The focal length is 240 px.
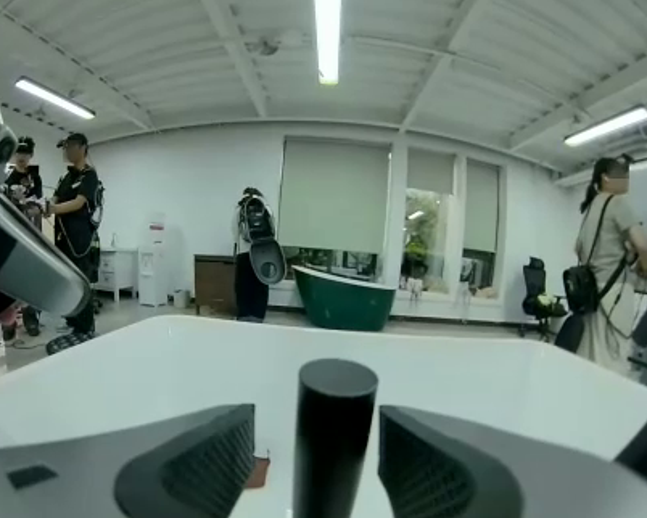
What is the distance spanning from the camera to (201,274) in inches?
105.89

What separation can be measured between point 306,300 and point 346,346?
203.8cm

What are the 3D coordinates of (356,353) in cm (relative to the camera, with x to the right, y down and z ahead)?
(10.0, 28.1, 69.4)

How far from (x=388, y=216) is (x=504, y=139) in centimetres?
216.5

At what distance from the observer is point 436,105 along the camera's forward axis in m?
2.687

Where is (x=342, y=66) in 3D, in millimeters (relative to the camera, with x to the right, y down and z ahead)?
(204, -2046, 2266)

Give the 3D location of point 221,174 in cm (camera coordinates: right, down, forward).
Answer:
(-141.3, -120.0, 320.2)

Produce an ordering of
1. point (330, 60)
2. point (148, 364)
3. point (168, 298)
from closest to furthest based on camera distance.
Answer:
point (148, 364)
point (330, 60)
point (168, 298)

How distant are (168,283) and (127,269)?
2.434 feet

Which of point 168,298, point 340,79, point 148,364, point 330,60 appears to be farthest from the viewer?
point 168,298

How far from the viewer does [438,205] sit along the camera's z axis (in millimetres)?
3316

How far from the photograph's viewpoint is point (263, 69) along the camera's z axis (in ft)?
7.608

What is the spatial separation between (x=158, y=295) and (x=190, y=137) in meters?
2.327

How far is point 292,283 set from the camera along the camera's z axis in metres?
3.166

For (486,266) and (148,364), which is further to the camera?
(486,266)

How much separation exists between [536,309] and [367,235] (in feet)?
8.318

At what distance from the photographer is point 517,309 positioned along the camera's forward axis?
3124 mm

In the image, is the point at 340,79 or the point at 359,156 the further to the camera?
the point at 359,156

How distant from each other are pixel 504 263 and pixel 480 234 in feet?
1.834

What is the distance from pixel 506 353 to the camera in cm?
69.1

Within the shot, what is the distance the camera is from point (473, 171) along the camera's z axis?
329.3cm

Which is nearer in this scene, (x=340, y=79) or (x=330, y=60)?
(x=330, y=60)

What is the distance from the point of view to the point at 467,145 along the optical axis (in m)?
3.205
